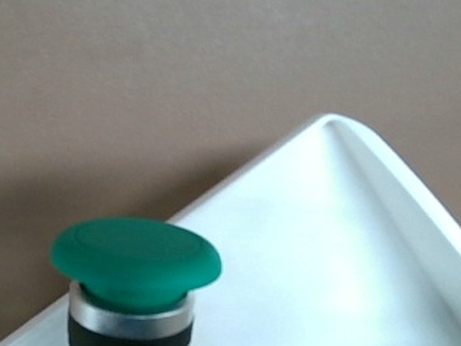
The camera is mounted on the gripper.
I'm about to grab the green-capped button at (138, 264). How wide is it?
(a) 6.7 cm
(b) 3.7 cm
Answer: (b) 3.7 cm
